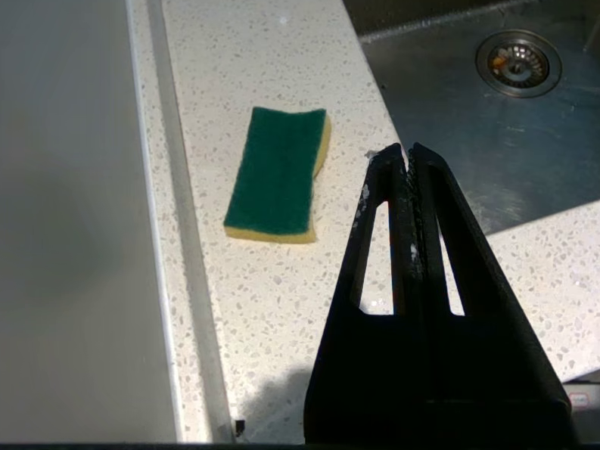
Prompt: I'm about to grab the sponge. How wide is it?
Response: 5.9 cm

Prompt: What would you say the width of the drain is?
Response: 11.7 cm

Prompt: Would you say the sponge or the drain is farther from the camera?
Response: The drain

